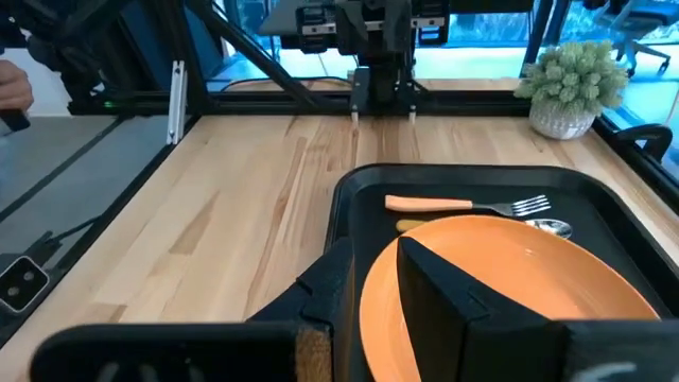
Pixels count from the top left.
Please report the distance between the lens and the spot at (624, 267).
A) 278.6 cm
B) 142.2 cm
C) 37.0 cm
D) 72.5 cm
C) 37.0 cm
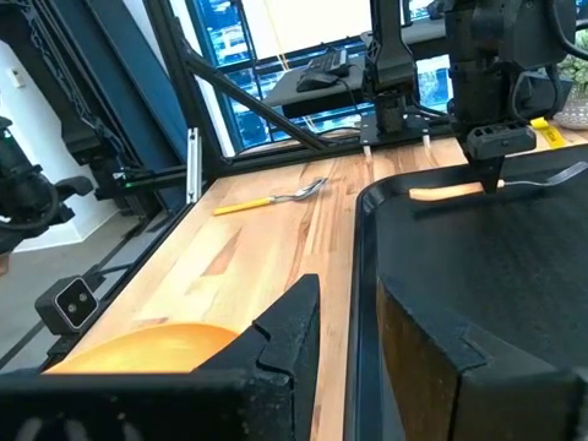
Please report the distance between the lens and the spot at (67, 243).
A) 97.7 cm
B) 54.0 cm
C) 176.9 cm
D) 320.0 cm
D) 320.0 cm
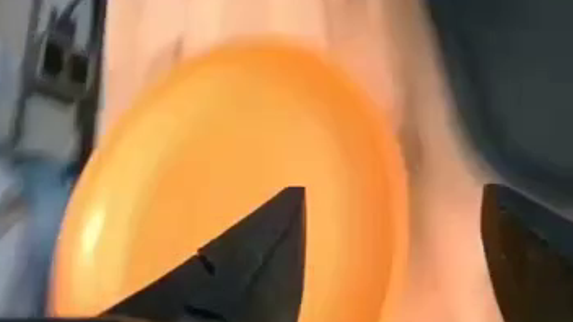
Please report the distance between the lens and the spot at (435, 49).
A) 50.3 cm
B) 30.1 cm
B) 30.1 cm
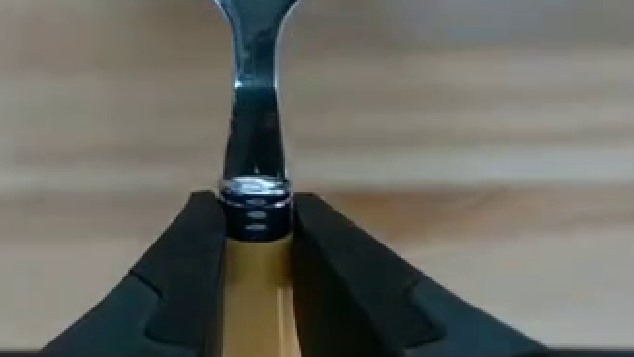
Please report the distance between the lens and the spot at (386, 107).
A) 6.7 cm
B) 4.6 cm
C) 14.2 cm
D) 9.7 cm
C) 14.2 cm
